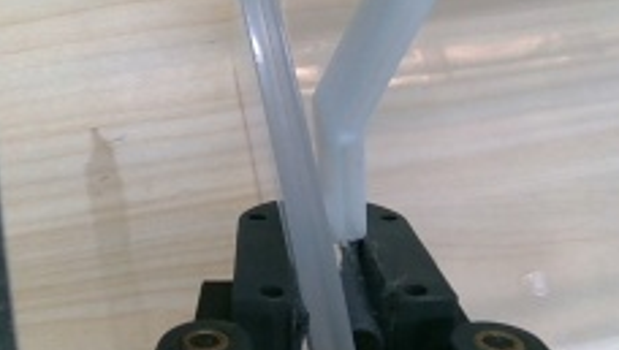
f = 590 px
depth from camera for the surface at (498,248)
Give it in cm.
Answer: Around 17.9 cm.
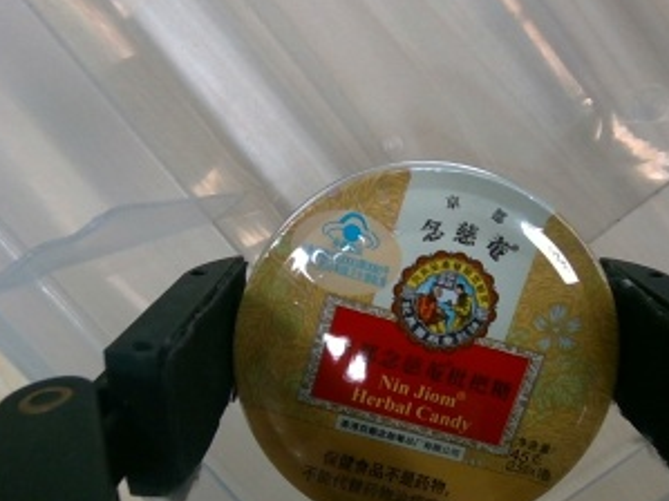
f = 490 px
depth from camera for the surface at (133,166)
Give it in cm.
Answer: Around 17.9 cm.
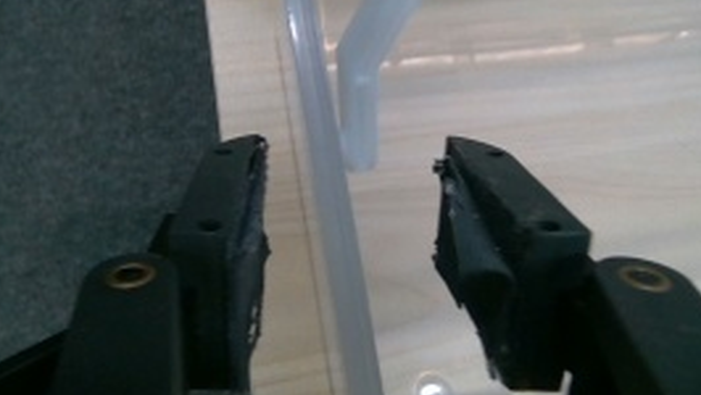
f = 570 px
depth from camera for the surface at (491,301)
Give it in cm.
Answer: Around 8.4 cm.
